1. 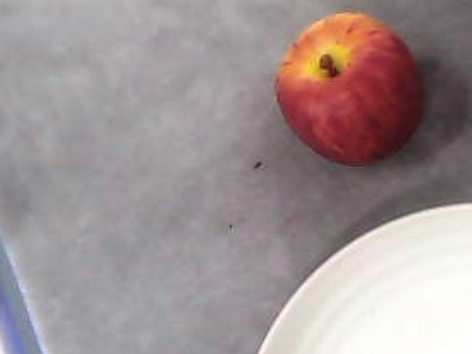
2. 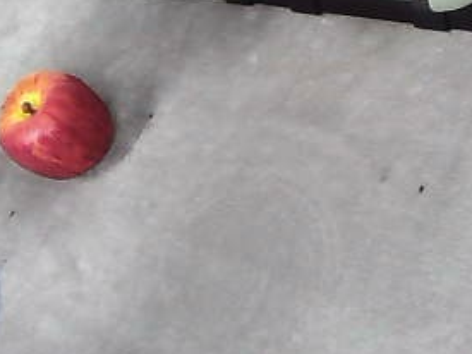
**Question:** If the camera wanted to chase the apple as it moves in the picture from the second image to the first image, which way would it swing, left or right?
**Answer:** Right.

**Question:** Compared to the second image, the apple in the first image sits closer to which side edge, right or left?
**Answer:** Right.

